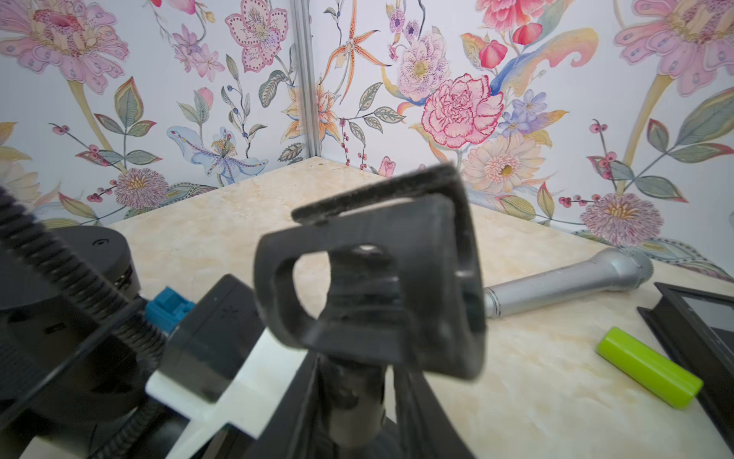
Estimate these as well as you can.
Q: Quick one, camera's view: which side of the green cylinder @ <648, 367> is farther from the gripper, right or left?
A: right
Q: If the photo were rotated a quarter turn clockwise, would the silver microphone end up nearer the bottom or top?
A: bottom
Q: Which vertical edge of the frame is not the closest one to the silver microphone, left or right?
A: left
